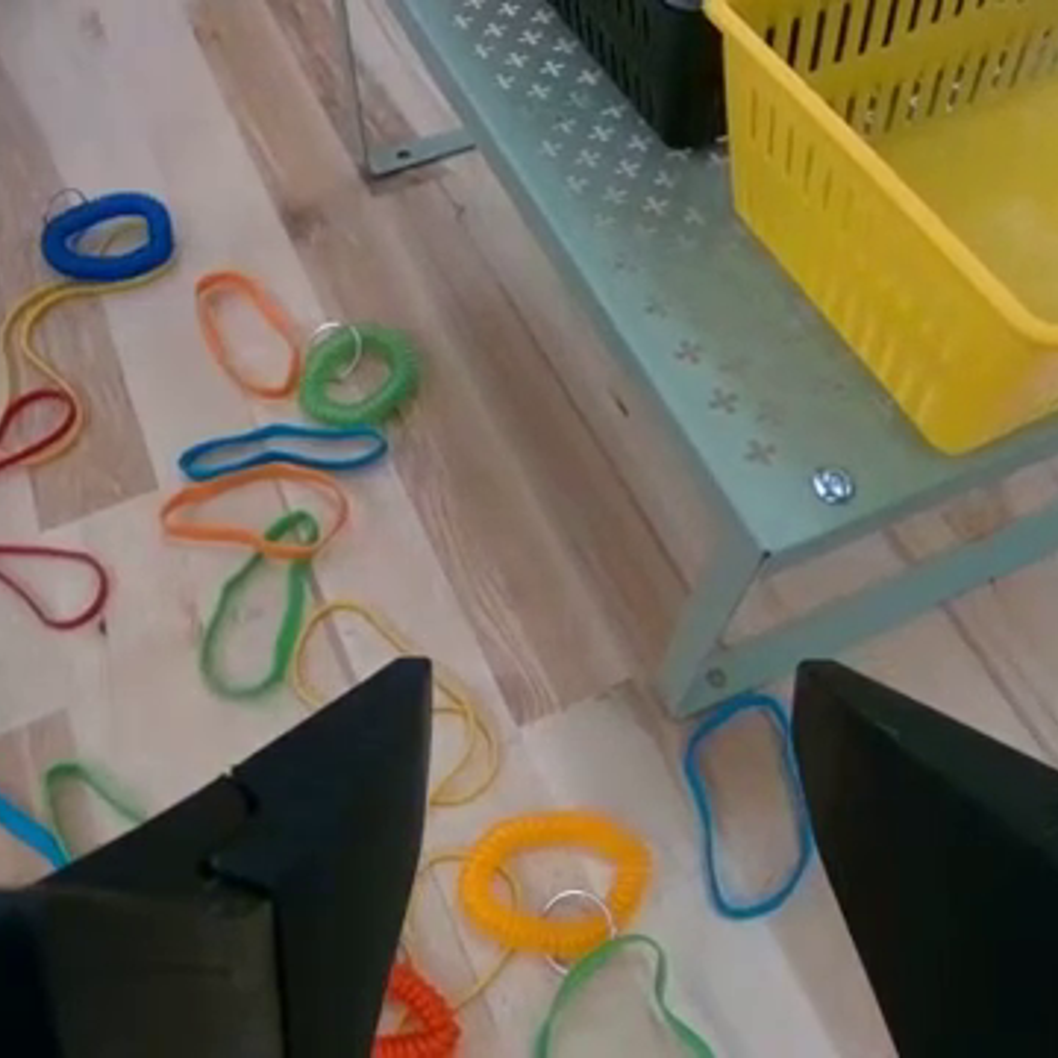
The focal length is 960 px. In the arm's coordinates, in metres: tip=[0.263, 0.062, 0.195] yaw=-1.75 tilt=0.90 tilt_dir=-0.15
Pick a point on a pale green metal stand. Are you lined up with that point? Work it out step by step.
Pale green metal stand: pixel (747, 383)
Spot straight below the gripper: (581, 948)
Gap right in the picture ≈ 0.039 m
Gap up in the picture ≈ 0.106 m
Picture right, in the arm's axes = (cos(yaw), sin(yaw)) = (cos(-1.75), sin(-1.75)) = (-0.178, -0.984)
Picture up, in the arm's axes = (-sin(yaw), cos(yaw)) = (0.984, -0.178)
Move = gap right × picture right + gap up × picture up = 0.039 × (-0.178, -0.984) + 0.106 × (0.984, -0.178) = (0.097, -0.057) m
Target = tip + move = (0.263, 0.062) + (0.097, -0.057) = (0.360, 0.005) m
Distance to move = √(0.097² + (-0.057)²) = 0.113 m
Lined up (within 0.02 m)? 0.113 ≥ 0.02, so no
